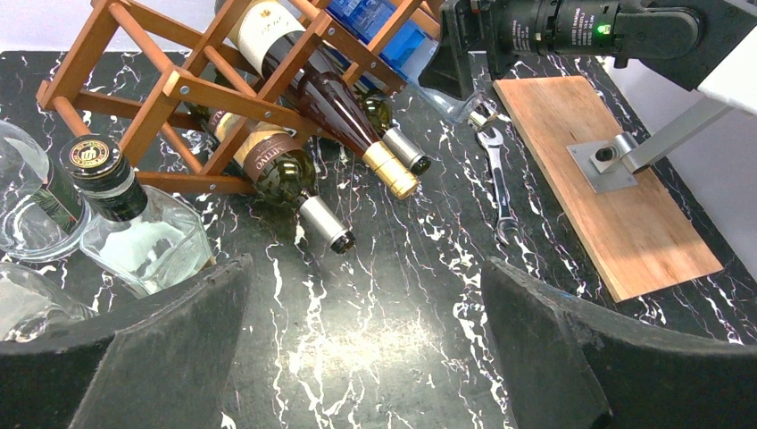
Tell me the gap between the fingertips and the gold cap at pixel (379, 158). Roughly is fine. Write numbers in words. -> twenty-seven centimetres
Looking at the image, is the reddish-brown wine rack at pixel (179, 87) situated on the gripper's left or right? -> left
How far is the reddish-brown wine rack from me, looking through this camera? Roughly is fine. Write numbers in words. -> thirty centimetres
